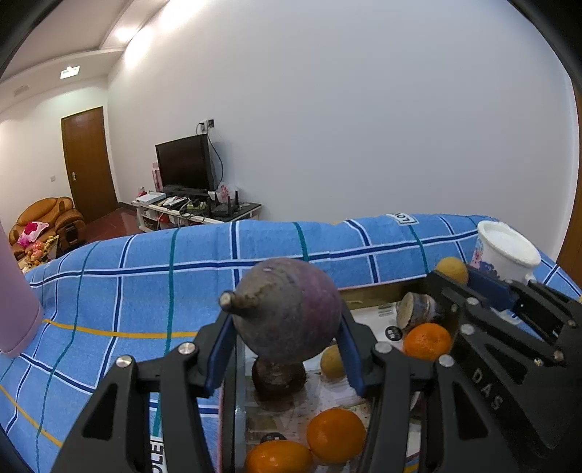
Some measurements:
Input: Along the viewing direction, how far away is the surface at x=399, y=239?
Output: 25.5 centimetres
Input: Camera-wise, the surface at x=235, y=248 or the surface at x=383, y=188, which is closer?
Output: the surface at x=235, y=248
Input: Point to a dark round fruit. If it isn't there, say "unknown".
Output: x=278, y=376
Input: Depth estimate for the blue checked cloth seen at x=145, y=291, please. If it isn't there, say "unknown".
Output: 22.3 centimetres
